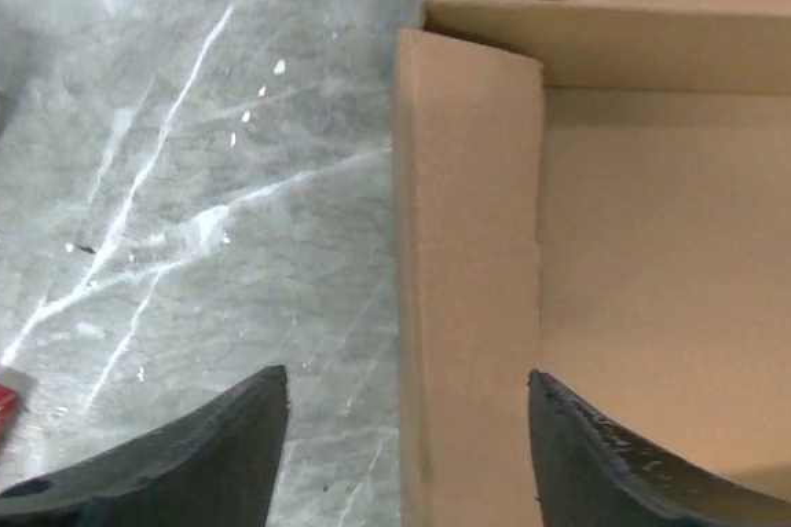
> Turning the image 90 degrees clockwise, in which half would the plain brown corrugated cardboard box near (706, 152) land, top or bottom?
bottom
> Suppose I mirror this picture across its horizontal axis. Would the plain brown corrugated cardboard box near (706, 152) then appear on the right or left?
right
